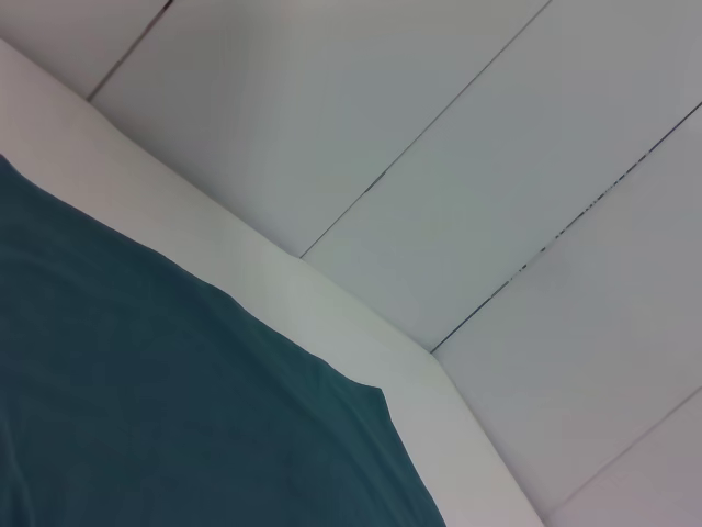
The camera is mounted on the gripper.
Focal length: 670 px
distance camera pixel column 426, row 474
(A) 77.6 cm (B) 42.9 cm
(A)
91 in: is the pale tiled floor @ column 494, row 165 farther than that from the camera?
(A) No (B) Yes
(A)
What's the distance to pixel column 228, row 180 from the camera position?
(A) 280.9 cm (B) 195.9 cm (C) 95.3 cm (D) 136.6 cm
(C)
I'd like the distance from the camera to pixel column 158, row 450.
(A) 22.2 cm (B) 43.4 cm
(B)
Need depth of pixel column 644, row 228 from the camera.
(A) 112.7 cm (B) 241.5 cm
(A)
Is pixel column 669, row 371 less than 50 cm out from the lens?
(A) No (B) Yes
(A)
